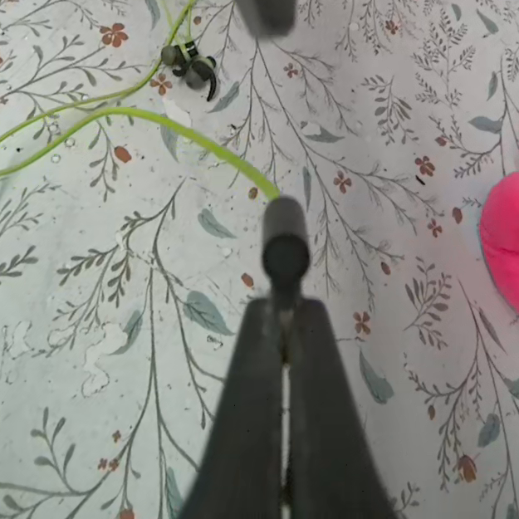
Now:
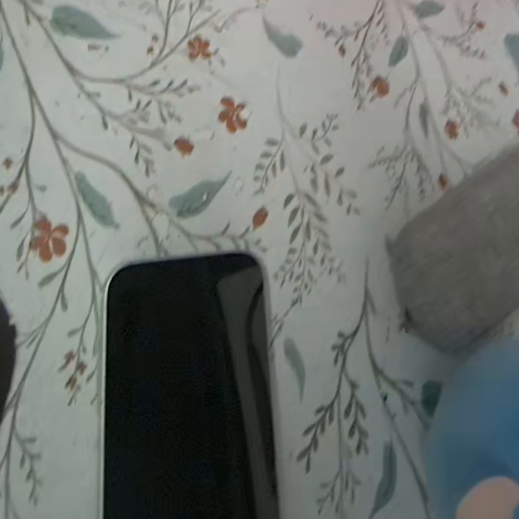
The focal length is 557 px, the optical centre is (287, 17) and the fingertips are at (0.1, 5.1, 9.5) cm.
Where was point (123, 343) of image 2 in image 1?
out of view
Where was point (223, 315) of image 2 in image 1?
out of view
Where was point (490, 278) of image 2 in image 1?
out of view
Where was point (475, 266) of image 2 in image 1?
out of view
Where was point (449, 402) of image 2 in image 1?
out of view
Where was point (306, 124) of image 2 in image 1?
[386, 488]
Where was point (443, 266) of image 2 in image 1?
out of view
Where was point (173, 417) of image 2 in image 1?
out of view
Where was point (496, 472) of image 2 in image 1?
out of view
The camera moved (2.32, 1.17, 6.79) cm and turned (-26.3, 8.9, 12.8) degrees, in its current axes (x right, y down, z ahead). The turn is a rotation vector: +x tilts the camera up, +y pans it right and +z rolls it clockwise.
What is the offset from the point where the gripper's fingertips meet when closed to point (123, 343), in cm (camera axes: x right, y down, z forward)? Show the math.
Match in image 1: out of view, so can't triangulate
Estimated depth ≈ 22.9 cm
Right of the camera ≈ -6.8 cm
Down from the camera ≈ 12.5 cm
From the fingertips = (right, down, depth) − fingertips = (-6.8, 12.5, 22.9) − (0.1, 5.1, 9.5) = (-6.9, 7.4, 13.4) cm
Is that point where the fingertips would close? no
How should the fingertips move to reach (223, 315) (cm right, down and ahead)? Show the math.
Match in image 1: out of view, so can't triangulate
Estimated depth ≈ 25.0 cm
Right of the camera ≈ -2.9 cm
Down from the camera ≈ 12.5 cm
From the fingertips = (right, down, depth) − fingertips = (-2.9, 12.5, 25.0) − (0.1, 5.1, 9.5) = (-3.0, 7.4, 15.5) cm
Is that point where the fingertips would close? no
